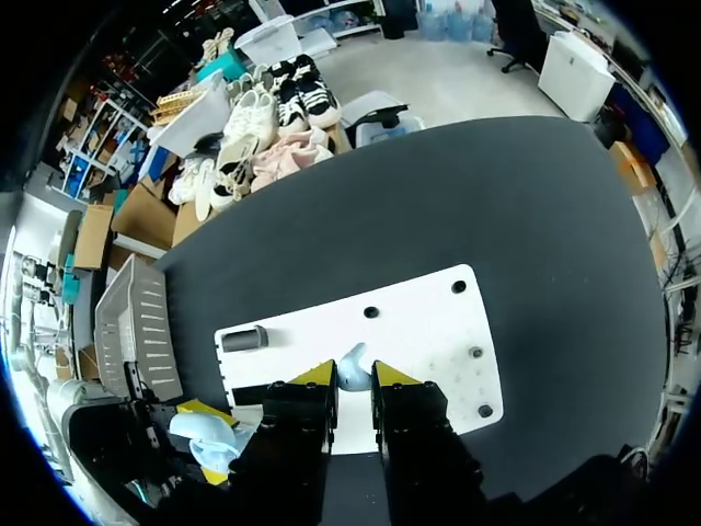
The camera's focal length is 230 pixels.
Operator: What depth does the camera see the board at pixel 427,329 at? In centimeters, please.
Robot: It's roughly 19.2 centimeters from the lens.
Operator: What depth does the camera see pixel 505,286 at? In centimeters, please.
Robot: It's roughly 18.8 centimeters from the lens.
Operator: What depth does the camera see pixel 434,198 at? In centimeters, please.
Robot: It's roughly 22.2 centimeters from the lens.
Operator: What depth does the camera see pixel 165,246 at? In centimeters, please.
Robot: It's roughly 114.1 centimeters from the lens.
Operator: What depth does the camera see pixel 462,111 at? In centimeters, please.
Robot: It's roughly 108.2 centimeters from the lens.
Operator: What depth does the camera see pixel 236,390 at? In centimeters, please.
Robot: It's roughly 19.8 centimeters from the lens.
